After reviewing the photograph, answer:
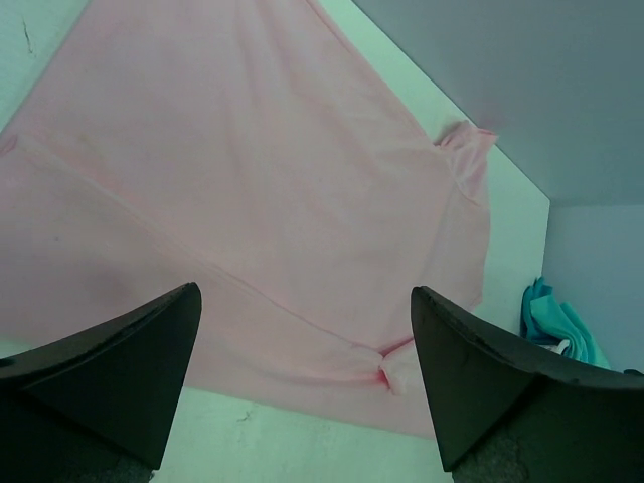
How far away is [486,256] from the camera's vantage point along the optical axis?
638 mm

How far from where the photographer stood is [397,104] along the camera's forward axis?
0.45 m

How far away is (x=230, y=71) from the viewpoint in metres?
0.30

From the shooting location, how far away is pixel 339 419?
0.41 meters

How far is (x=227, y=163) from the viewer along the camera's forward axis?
30.6cm

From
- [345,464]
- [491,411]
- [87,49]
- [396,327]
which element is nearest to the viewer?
[491,411]

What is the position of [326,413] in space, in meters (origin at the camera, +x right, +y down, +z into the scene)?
(0.007, 0.168, 0.397)

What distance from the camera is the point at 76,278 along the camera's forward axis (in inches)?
9.39

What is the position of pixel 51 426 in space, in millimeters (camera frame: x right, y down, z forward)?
(-46, 31, 67)

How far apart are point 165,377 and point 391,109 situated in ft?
1.31

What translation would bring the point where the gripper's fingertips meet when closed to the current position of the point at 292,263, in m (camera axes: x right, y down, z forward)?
(-0.020, -0.002, 0.207)

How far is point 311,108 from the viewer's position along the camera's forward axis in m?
0.36

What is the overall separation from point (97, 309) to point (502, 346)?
0.24 metres

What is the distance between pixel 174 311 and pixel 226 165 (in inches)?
7.97

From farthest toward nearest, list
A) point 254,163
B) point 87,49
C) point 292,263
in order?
point 292,263
point 254,163
point 87,49

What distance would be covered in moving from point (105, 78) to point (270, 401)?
0.28m

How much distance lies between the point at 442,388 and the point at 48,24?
274 mm

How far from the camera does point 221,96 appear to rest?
0.980ft

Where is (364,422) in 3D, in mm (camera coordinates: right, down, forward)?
(50, 197, 441)

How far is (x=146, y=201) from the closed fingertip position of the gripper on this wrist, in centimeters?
16.8

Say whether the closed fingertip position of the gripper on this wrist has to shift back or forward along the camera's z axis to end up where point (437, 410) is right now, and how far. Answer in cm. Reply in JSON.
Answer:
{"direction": "back", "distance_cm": 3.3}

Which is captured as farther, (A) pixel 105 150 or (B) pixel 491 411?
(A) pixel 105 150

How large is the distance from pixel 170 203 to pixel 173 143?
0.04 m

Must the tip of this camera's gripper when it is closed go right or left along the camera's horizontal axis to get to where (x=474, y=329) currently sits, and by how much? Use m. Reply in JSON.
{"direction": "right", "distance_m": 0.043}

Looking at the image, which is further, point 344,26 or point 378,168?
point 378,168

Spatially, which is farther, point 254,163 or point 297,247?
point 297,247

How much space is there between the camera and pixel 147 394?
0.10m
